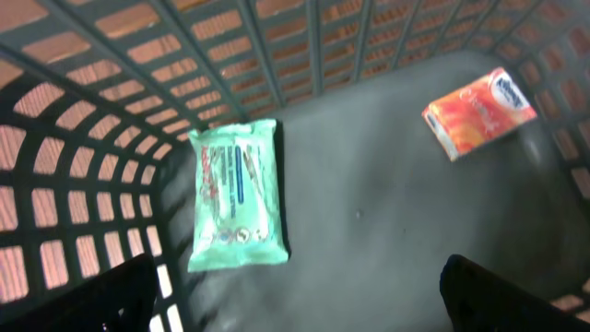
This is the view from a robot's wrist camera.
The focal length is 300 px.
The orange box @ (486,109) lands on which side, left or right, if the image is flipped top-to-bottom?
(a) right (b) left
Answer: (a)
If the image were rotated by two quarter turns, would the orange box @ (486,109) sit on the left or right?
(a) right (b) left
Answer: (b)
